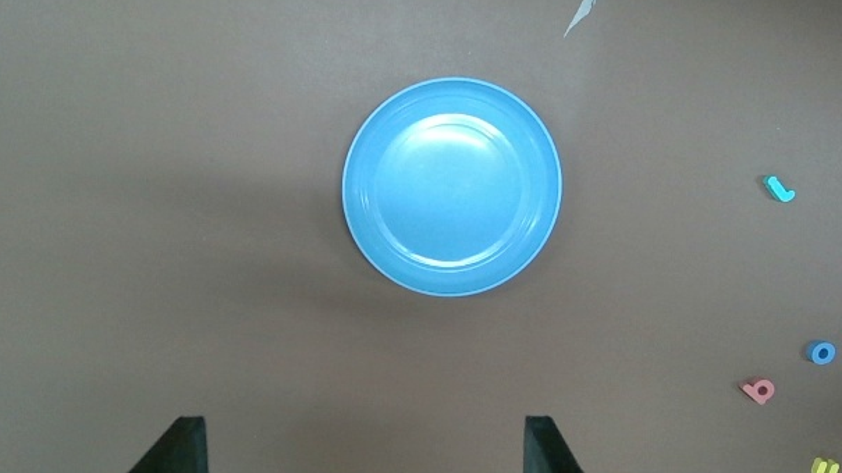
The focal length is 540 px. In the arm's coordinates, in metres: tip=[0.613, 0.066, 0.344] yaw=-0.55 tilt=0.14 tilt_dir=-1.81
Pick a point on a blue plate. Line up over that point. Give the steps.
Blue plate: pixel (369, 184)
Spot straight below the gripper: (373, 212)
Offset right in the image ~ -0.003 m
Offset up in the image ~ 0.025 m
Image right, in the arm's axes = (cos(yaw), sin(yaw)) = (cos(-0.55), sin(-0.55)) = (0.853, -0.523)
Image up, in the arm's axes = (-sin(yaw), cos(yaw)) = (0.523, 0.853)
Move = offset right * image right + offset up * image up = -0.003 * (0.853, -0.523) + 0.025 * (0.523, 0.853) = (0.011, 0.023) m
New position = tip + move = (0.613, 0.066) + (0.011, 0.023) = (0.624, 0.089) m
Length of the move = sqrt(0.011**2 + 0.023**2) = 0.025 m
Lined up before the move (within 0.02 m)? 0.025 >= 0.02, so no
